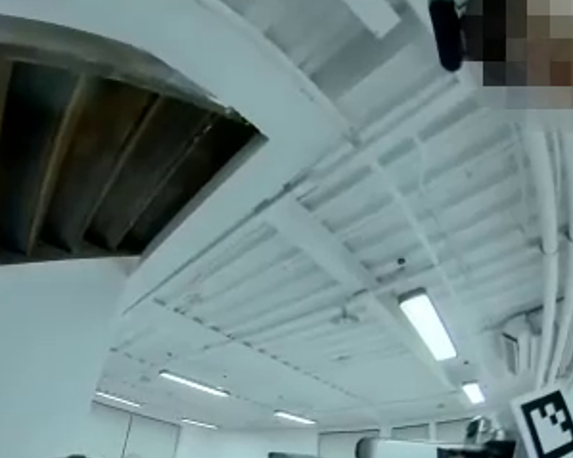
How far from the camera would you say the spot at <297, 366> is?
3.656 metres.

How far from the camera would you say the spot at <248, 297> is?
2.575 metres.

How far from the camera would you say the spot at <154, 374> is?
3.840 metres.

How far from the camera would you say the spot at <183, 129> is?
1.213 metres.

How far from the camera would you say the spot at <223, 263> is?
2.234 metres.

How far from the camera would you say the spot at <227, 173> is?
1.423 metres.

